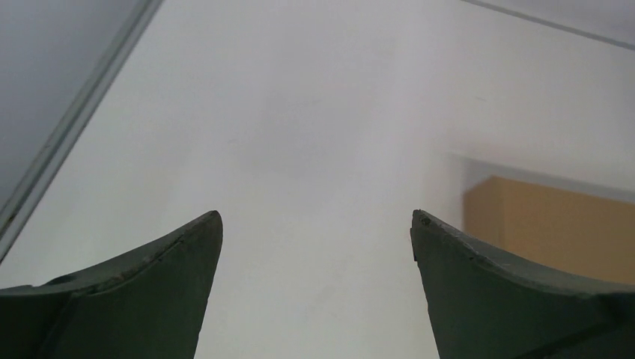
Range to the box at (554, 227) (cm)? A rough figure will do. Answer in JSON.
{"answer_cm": 31}
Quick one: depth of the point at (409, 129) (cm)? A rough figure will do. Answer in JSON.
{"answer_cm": 40}
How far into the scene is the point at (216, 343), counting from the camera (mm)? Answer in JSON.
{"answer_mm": 296}
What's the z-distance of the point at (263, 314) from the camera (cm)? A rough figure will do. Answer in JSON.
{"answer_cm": 31}
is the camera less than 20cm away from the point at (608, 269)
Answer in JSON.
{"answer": false}
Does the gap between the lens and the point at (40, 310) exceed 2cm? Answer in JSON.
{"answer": true}
